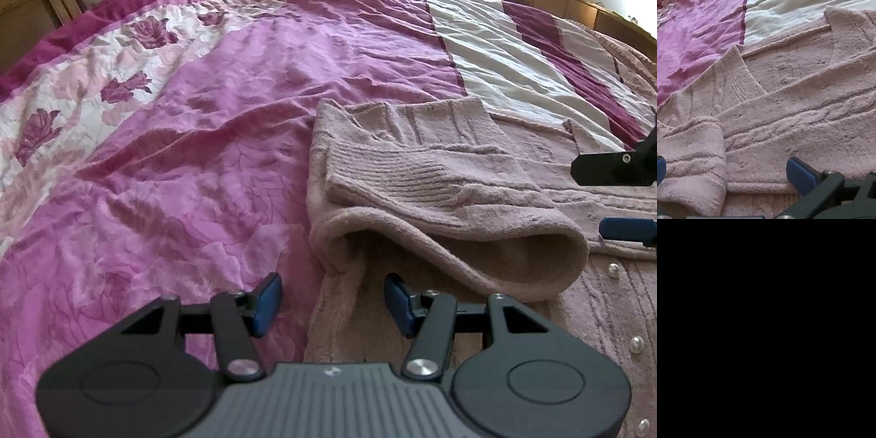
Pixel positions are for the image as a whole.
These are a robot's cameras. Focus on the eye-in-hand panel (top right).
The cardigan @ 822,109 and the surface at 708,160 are 4.6 in apart.
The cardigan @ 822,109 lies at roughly 7.4 in from the camera.
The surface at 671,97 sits 12.7 in from the camera.
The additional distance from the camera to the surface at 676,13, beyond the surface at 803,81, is 17.9 in.
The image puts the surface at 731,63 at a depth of 11.7 in.
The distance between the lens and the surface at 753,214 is 6.5 in.
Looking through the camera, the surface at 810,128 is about 7.0 in away.
